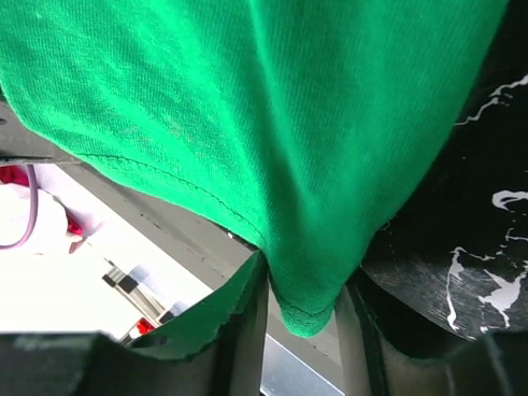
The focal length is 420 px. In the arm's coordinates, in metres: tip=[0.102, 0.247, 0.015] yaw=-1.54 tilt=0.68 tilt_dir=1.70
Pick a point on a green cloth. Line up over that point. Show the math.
Green cloth: pixel (275, 87)
Where the gripper would land: (315, 243)
Error right in the picture: about 0.001 m
Error up in the picture: about 0.080 m
Picture right, in the arm's axes = (cos(yaw), sin(yaw)) = (cos(-1.54), sin(-1.54)) = (0.031, -1.000)
Picture up, in the arm's axes = (-sin(yaw), cos(yaw)) = (1.000, 0.031)
Move = error right * picture right + error up * picture up = 0.001 * (0.031, -1.000) + 0.080 * (1.000, 0.031) = (0.080, 0.001) m
New position = tip + move = (0.102, 0.247) + (0.080, 0.001) = (0.182, 0.248) m
Length of the move = sqrt(0.080^2 + 0.001^2) = 0.080 m
Lined up before moving (within 0.02 m)? 0.080 >= 0.02, so no
